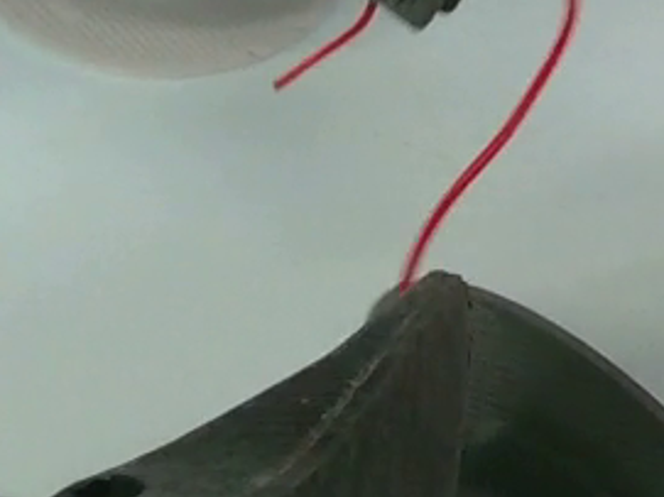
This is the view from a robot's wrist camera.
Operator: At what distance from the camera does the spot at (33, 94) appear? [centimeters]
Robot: about 56.6 cm
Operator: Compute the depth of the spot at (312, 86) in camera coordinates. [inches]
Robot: about 22.7 in
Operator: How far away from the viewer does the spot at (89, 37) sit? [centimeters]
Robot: about 58.1 cm
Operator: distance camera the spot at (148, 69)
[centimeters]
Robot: about 57.6 cm
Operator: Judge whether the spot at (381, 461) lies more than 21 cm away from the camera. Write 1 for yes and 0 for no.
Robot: 0
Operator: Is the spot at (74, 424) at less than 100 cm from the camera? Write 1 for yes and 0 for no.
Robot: 1
